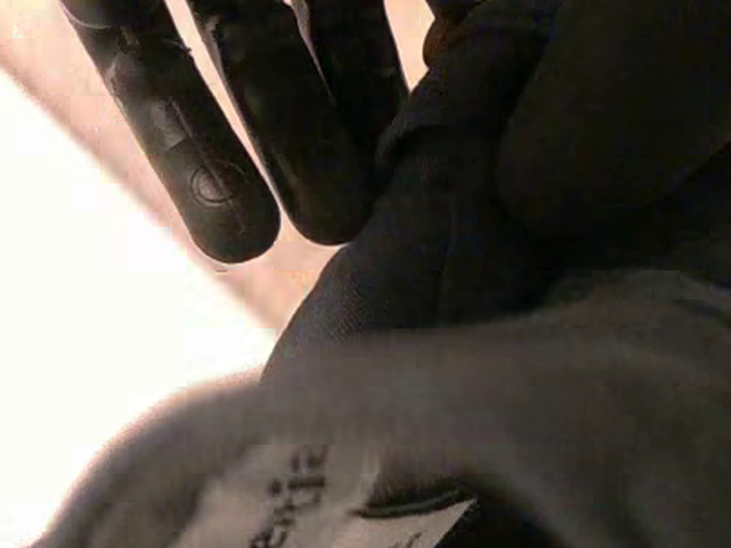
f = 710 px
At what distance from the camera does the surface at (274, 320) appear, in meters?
~0.703m

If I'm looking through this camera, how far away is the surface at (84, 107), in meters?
~0.718m

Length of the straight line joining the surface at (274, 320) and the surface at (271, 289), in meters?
~0.033m

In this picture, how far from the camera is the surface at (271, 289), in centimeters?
~69.0cm

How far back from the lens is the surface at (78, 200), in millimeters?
~674mm

